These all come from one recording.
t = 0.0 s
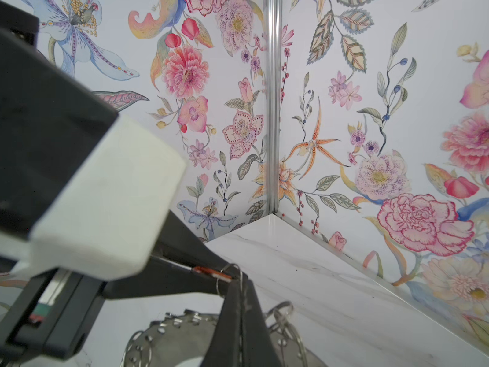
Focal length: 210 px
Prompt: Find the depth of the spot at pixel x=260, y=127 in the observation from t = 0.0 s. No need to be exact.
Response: It's roughly 0.73 m from the lens.

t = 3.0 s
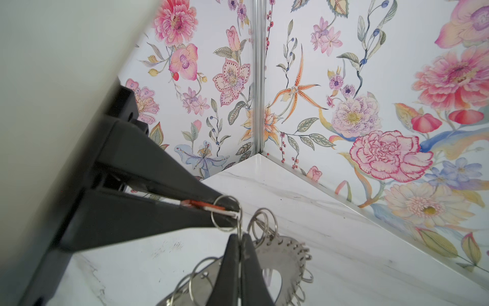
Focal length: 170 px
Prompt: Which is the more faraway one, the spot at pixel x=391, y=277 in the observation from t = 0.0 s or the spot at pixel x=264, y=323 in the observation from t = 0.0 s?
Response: The spot at pixel x=391, y=277 in the observation from t = 0.0 s lies farther out.

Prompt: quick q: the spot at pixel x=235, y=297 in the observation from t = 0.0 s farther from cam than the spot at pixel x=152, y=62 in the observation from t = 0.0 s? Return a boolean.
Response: false

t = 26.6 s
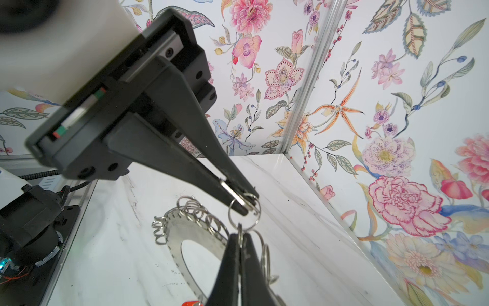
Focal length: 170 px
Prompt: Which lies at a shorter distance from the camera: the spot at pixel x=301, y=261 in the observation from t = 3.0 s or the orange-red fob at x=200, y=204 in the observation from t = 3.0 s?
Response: The orange-red fob at x=200, y=204 in the observation from t = 3.0 s is nearer the lens.

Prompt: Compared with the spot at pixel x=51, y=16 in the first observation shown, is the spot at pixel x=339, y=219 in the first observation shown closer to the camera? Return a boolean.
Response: false

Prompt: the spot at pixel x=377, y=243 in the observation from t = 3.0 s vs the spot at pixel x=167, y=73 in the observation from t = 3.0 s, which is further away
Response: The spot at pixel x=167, y=73 in the observation from t = 3.0 s, I'd say.

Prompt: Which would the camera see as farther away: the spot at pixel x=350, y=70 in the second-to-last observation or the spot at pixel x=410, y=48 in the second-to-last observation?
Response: The spot at pixel x=350, y=70 in the second-to-last observation is the more distant one.

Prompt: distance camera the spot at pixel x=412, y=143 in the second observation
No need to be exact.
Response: Estimated at 0.39 m.

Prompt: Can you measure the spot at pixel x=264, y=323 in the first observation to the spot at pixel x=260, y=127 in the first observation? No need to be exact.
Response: Looks like 0.70 m.

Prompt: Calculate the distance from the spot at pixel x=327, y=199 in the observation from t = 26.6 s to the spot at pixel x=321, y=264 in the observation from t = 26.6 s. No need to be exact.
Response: They're about 0.26 m apart.

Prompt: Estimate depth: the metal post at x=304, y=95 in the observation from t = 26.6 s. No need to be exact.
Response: Somewhere near 0.72 m.

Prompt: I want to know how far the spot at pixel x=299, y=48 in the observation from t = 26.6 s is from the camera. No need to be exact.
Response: I'd say 0.63 m.

